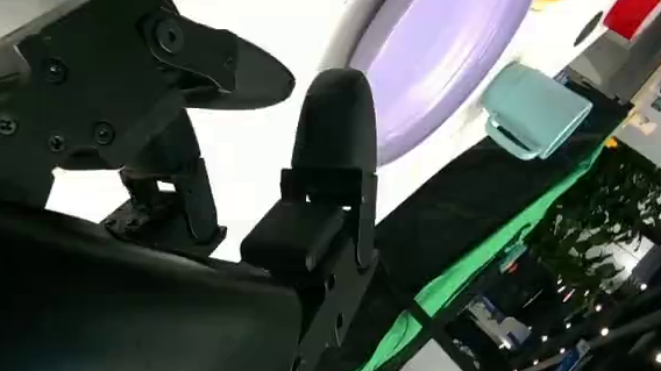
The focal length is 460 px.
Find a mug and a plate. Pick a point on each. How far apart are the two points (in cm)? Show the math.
Mug: pixel (538, 112), depth: about 48.5 cm
Plate: pixel (450, 33), depth: about 34.6 cm
Gap across the image: about 14.2 cm
Depth gap = 48.5 - 34.6 = 13.9 cm
Total distance = sqrt(gap across the image^2 + depth gap^2) = sqrt(14.2^2 + 13.9^2) = 19.9 cm
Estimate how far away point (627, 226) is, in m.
3.74
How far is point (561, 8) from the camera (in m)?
0.51
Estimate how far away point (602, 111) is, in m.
1.05
